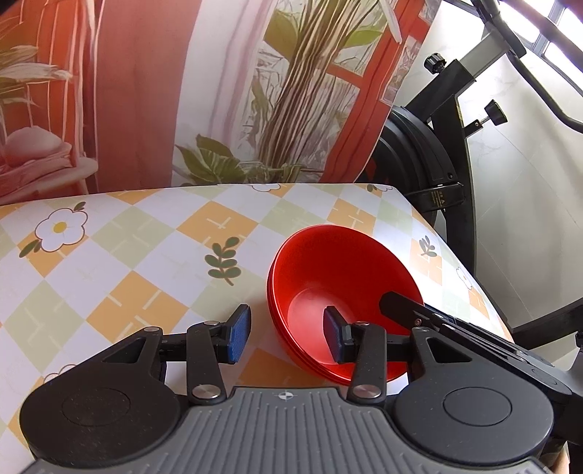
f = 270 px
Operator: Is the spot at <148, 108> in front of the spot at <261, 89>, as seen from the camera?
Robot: yes
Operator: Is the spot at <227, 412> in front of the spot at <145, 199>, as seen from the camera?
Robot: yes
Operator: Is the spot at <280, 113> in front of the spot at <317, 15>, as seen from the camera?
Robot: no
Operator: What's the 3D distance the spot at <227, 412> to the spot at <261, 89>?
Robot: About 38.0 centimeters apart.
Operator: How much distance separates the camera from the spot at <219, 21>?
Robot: The spot at <219, 21> sits about 22.6 centimeters away.
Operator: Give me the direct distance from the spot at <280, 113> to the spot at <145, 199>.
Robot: Roughly 24.8 centimeters in a straight line.
